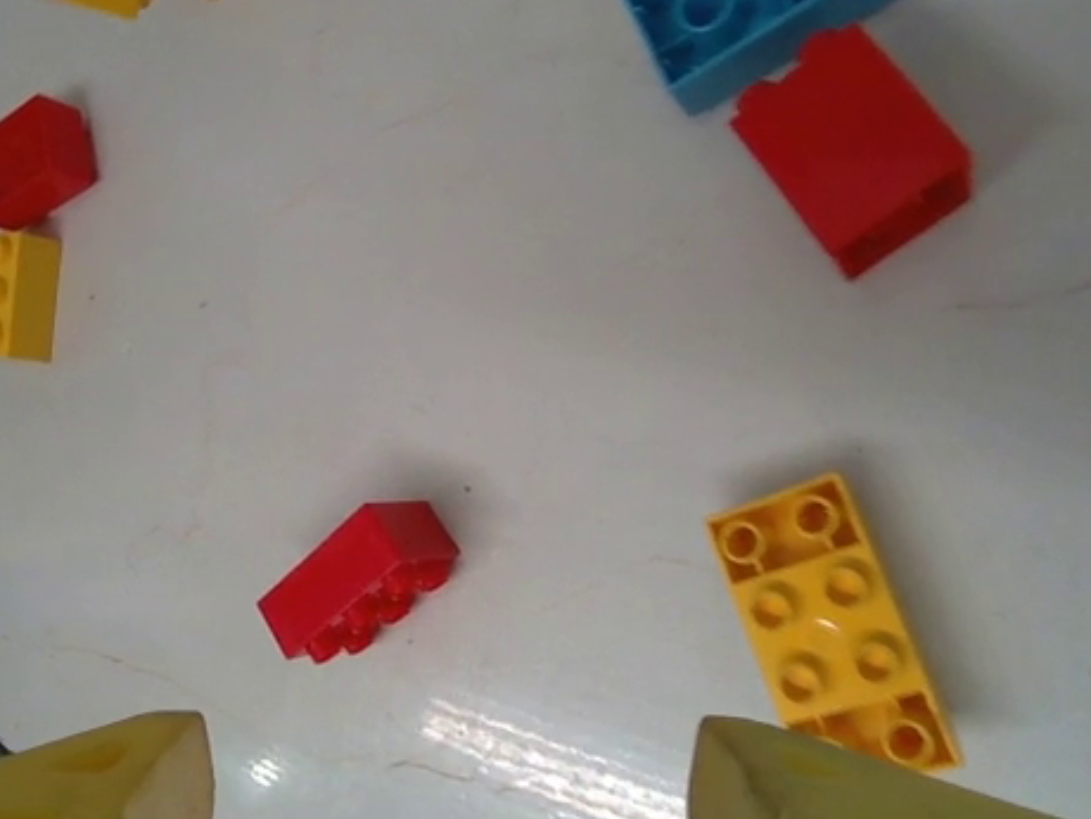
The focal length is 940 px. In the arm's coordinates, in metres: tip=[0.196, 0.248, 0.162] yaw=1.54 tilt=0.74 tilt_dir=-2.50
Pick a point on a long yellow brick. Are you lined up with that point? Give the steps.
Long yellow brick: pixel (836, 623)
Where the gripper would land, going straight down: (742, 627)
Gap right in the picture ≈ 0.019 m
Gap up in the picture ≈ 0.003 m
Picture right, in the arm's axes = (cos(yaw), sin(yaw)) = (cos(1.54), sin(1.54)) = (0.031, 1.000)
Picture up, in the arm's axes = (-sin(yaw), cos(yaw)) = (-1.000, 0.031)
Move = gap right * picture right + gap up * picture up = 0.019 * (0.031, 1.000) + 0.003 * (-1.000, 0.031) = (-0.002, 0.019) m
New position = tip + move = (0.196, 0.248) + (-0.002, 0.019) = (0.194, 0.267) m
Length of the move = sqrt((-0.002)^2 + 0.019^2) = 0.019 m
Lined up (within 0.02 m)? 0.019 < 0.02, so yes
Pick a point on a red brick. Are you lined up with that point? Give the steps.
Red brick: pixel (361, 578)
Where the gripper would land, going straight down: (742, 627)
Gap right in the picture ≈ -0.095 m
Gap up in the picture ≈ 0.008 m
Picture right, in the arm's axes = (cos(yaw), sin(yaw)) = (cos(1.54), sin(1.54)) = (0.031, 1.000)
Picture up, in the arm's axes = (-sin(yaw), cos(yaw)) = (-1.000, 0.031)
Move = gap right * picture right + gap up * picture up = -0.095 * (0.031, 1.000) + 0.008 * (-1.000, 0.031) = (-0.011, -0.095) m
New position = tip + move = (0.196, 0.248) + (-0.011, -0.095) = (0.185, 0.153) m
Length of the move = sqrt((-0.011)^2 + (-0.095)^2) = 0.096 m
Lined up (within 0.02 m)? 0.096 >= 0.02, so no
